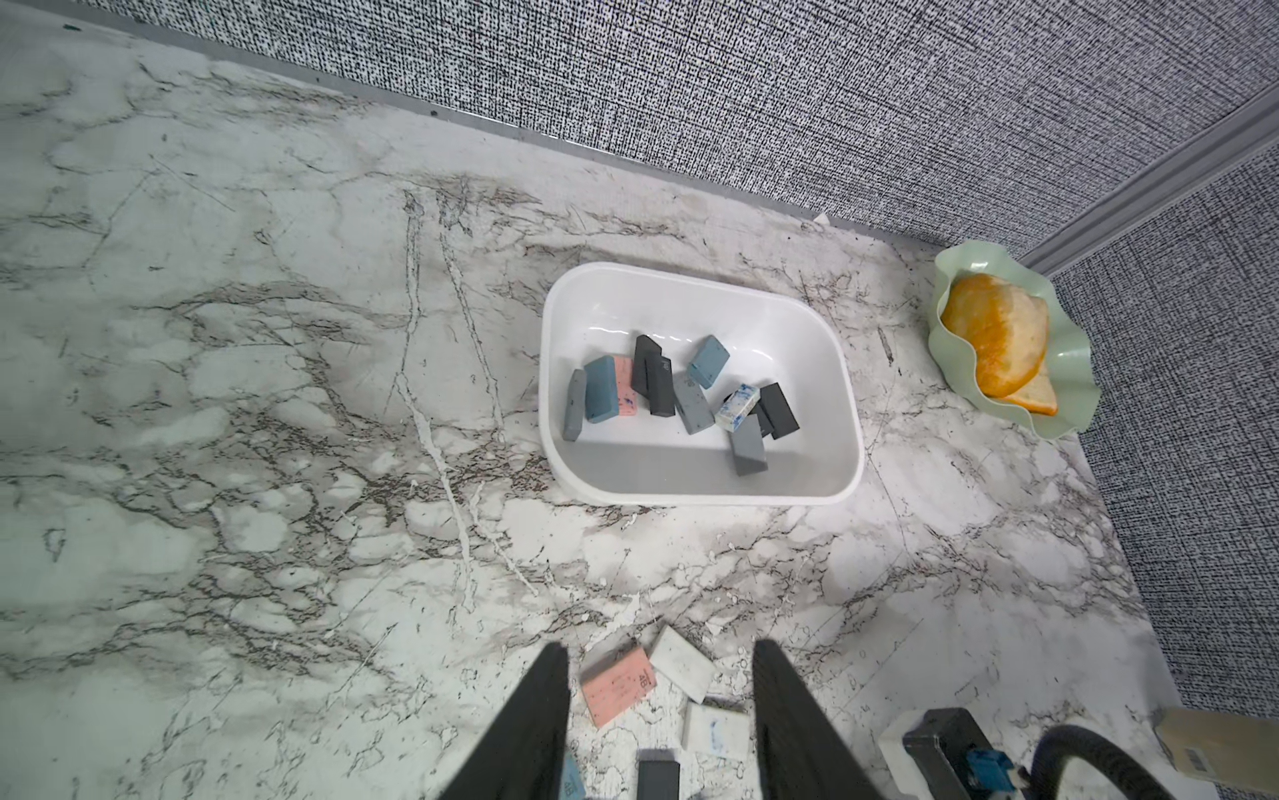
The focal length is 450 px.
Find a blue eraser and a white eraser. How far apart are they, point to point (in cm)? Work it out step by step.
Blue eraser: pixel (601, 373), depth ≈ 33.1 cm
White eraser: pixel (677, 659), depth ≈ 29.3 cm
Gap in the image plane ≈ 18.5 cm
Depth gap = 33.1 - 29.3 = 3.8 cm
Distance = sqrt(gap in the image plane^2 + depth gap^2) = sqrt(18.5^2 + 3.8^2) = 18.9 cm
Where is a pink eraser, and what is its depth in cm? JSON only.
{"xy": [619, 687], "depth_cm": 27.6}
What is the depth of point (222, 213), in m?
0.297
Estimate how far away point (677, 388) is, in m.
0.359
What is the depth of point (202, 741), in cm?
21.4
